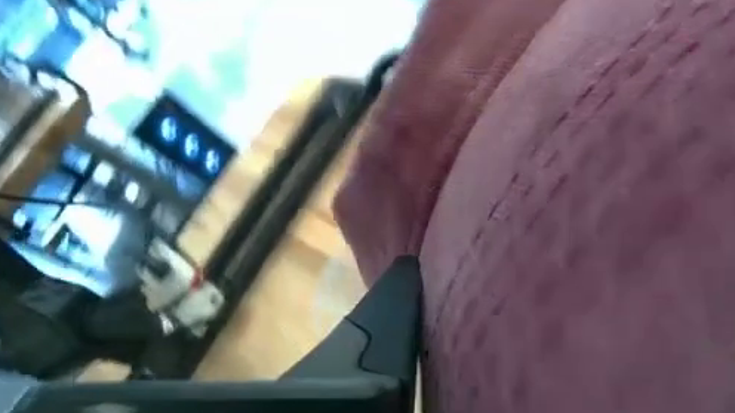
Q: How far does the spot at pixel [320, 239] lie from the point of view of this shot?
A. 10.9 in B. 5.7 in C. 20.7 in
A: C. 20.7 in
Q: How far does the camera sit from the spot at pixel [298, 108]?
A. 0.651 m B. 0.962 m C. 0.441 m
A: A. 0.651 m
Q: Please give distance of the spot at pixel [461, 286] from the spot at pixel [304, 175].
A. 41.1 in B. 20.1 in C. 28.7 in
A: B. 20.1 in
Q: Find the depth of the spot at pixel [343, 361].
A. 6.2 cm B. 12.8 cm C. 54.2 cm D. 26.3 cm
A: A. 6.2 cm
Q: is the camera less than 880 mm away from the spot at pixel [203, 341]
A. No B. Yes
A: B. Yes
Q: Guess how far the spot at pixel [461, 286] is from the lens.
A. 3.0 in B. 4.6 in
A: A. 3.0 in
